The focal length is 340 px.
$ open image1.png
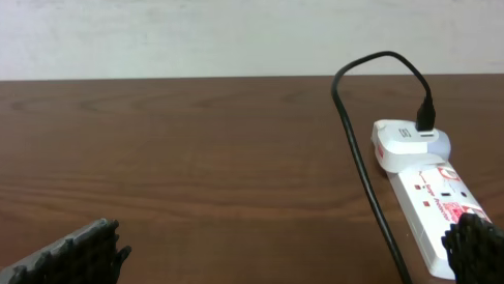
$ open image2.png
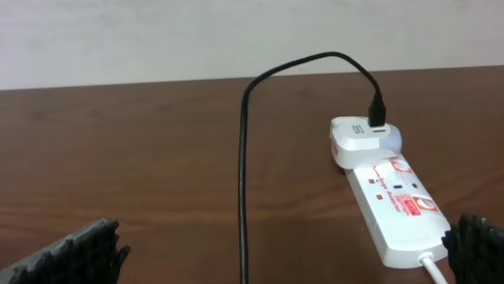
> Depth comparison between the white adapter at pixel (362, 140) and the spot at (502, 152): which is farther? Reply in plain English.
The spot at (502, 152) is further away.
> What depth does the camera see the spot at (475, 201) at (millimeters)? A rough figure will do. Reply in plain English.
Around 329 mm.
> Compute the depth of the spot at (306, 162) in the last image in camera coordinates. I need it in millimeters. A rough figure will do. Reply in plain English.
It's 406 mm away.
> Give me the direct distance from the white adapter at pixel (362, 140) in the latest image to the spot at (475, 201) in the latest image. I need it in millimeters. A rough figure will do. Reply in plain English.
Close to 133 mm.
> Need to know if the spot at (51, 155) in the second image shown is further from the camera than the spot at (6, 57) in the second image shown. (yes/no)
no
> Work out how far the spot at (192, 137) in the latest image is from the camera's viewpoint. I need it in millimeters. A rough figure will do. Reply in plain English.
About 477 mm.
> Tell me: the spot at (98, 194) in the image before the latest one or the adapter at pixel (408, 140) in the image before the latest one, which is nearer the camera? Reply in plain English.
The nearer one is the adapter at pixel (408, 140) in the image before the latest one.
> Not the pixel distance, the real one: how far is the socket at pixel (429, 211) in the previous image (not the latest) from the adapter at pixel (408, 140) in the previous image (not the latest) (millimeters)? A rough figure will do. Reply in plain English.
Somewhere around 72 mm.
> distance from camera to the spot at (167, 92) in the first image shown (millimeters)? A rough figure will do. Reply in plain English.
The depth is 585 mm.
